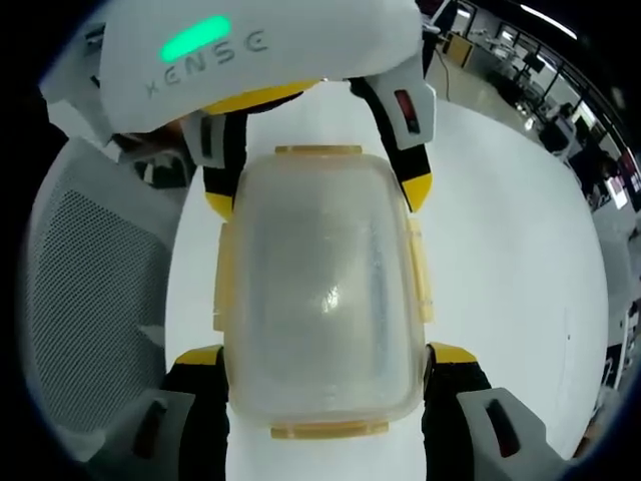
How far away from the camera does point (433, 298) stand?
178 mm

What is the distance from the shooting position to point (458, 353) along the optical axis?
8.0 centimetres

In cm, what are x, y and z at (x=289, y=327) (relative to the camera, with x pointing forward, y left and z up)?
(11.3, 1.9, -4.5)

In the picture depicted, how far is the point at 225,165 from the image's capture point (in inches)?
3.95

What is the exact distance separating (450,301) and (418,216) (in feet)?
0.307

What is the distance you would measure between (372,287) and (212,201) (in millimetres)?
114

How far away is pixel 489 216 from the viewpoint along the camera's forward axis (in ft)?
0.707

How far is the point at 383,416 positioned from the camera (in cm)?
9.0

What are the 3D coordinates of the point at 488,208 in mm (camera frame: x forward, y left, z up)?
(220, -222, 51)

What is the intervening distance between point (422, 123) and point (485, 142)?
0.350 metres

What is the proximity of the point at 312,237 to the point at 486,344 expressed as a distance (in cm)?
21.5

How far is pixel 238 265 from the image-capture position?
0.120 m

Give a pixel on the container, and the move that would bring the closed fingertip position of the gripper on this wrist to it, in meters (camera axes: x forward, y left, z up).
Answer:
[323,291], offset (-0.007, 0.012, 0.030)

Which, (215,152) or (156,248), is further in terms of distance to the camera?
(156,248)

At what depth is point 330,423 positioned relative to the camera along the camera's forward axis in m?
0.088

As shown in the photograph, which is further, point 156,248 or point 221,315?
point 156,248

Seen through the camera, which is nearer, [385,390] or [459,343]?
[385,390]

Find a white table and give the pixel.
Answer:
(512, 241)

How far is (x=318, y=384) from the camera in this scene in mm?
102
